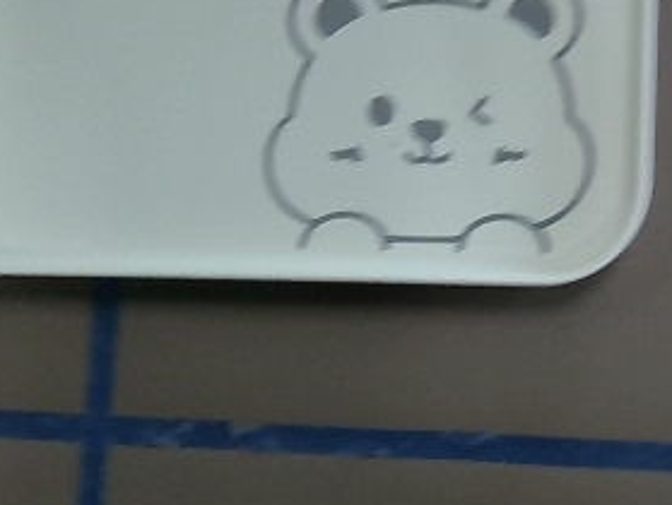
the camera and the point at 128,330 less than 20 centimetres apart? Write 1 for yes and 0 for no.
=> 0
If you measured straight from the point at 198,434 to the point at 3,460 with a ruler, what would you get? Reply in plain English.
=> The actual distance between the point at 198,434 and the point at 3,460 is close to 7.0 centimetres.
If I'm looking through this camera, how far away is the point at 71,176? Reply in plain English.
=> The camera is separated from the point at 71,176 by 40.9 centimetres.
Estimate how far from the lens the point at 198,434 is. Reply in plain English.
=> The camera sees the point at 198,434 at a depth of 39.2 centimetres.
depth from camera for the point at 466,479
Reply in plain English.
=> The z-distance from the camera to the point at 466,479 is 37.3 centimetres.
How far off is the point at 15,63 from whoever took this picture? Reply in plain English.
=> The distance from the camera to the point at 15,63 is 41.7 centimetres.
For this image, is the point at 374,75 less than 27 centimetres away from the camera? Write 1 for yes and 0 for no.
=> 0
